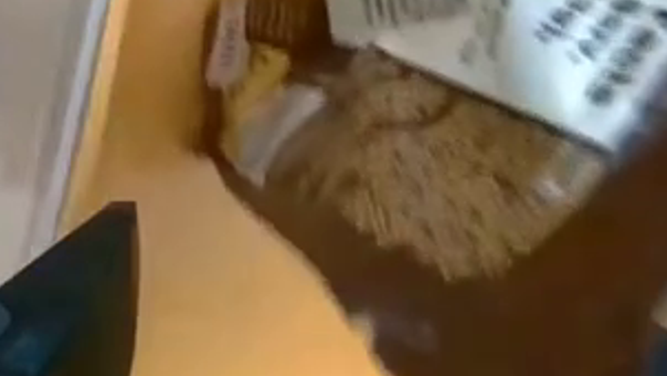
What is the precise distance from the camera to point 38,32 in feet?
0.546

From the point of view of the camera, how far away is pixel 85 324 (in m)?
0.070

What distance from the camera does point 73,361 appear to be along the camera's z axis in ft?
0.222

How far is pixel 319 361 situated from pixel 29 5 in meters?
0.122

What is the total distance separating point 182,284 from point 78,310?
12.0cm

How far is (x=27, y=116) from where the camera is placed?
0.558ft

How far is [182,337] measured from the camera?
0.630 feet

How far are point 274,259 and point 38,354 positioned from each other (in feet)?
0.442

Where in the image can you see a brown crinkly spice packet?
(522, 136)

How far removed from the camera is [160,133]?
0.580 feet

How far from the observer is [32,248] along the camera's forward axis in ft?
0.584

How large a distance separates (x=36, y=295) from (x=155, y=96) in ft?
0.356

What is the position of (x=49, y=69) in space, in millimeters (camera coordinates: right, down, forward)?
(-71, -29, 169)

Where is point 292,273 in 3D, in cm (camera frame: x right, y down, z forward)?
(-1.2, 2.2, 19.7)

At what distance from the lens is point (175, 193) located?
0.182 meters
